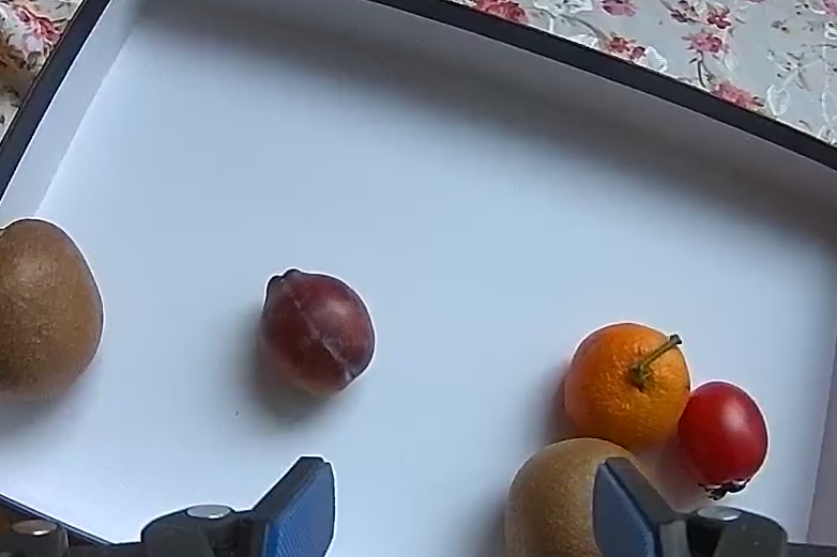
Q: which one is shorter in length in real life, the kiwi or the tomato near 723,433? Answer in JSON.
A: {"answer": "tomato"}
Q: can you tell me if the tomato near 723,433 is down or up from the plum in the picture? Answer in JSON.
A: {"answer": "down"}
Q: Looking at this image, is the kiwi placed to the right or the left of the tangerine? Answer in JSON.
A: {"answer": "left"}
